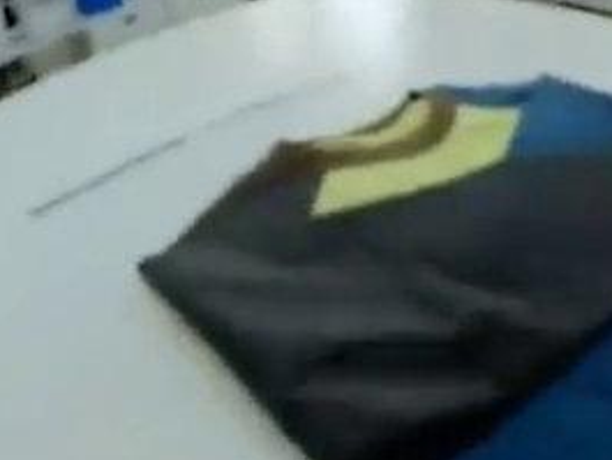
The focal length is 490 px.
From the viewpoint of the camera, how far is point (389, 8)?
686 millimetres

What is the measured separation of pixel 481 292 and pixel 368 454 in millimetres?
77

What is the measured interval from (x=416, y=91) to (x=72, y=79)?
57.7 cm

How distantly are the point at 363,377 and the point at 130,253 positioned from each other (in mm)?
150

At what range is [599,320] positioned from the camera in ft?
0.477

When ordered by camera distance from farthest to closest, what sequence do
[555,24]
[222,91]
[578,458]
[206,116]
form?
[555,24]
[222,91]
[206,116]
[578,458]

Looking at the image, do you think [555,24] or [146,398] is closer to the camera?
[146,398]

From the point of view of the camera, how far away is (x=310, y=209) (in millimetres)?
238

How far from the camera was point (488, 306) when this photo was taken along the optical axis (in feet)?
0.528

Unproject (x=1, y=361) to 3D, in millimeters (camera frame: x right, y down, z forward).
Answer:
(-142, 57, 190)

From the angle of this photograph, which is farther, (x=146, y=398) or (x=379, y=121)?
(x=379, y=121)

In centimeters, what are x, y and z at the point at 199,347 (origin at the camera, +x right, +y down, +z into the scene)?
(-4.0, 4.4, 17.9)

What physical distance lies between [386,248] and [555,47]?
38.6cm

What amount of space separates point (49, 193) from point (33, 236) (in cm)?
6.2

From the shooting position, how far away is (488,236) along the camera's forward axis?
0.193 meters

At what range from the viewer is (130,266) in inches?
9.10

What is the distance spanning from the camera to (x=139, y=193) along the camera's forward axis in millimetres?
298

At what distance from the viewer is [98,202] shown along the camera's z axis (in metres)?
0.300

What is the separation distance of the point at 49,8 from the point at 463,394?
2.325m

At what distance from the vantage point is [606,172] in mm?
219

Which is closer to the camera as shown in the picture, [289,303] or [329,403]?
[329,403]

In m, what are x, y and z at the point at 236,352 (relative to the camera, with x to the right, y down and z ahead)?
(-0.024, 0.042, 0.165)

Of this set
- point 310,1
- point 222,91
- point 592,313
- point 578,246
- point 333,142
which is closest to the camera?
point 592,313
